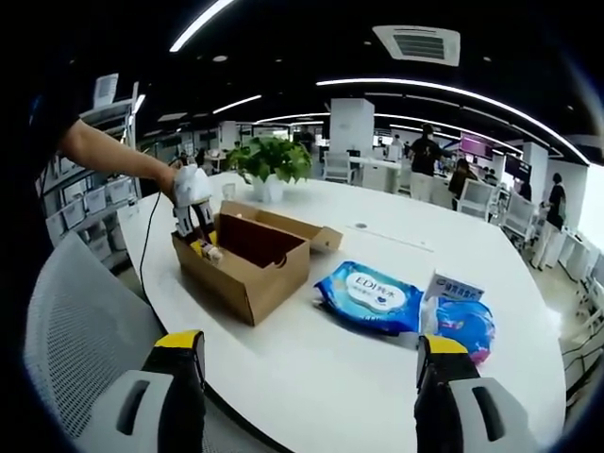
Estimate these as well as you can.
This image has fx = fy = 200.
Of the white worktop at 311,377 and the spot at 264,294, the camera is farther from the spot at 264,294.
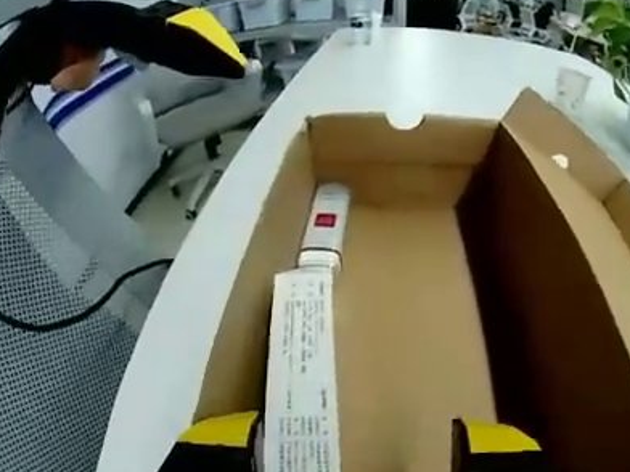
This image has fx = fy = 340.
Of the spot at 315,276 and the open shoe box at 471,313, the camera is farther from the open shoe box at 471,313.
